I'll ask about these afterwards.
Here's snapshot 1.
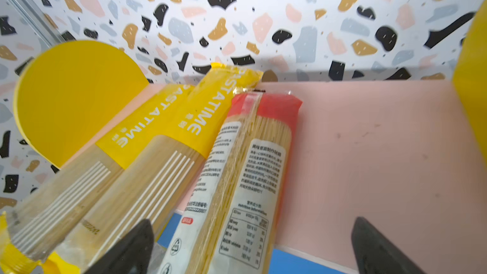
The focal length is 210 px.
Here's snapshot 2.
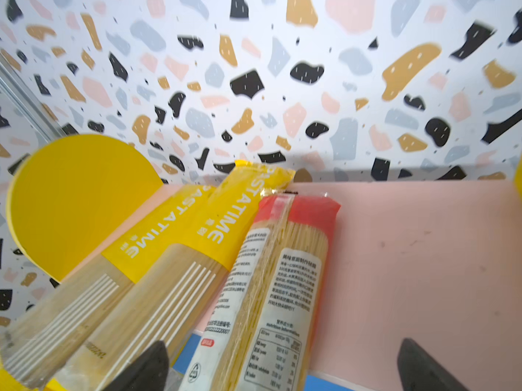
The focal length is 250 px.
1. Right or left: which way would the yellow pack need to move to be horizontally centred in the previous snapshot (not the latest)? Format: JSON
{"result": "right"}
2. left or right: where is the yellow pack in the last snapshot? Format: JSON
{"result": "left"}
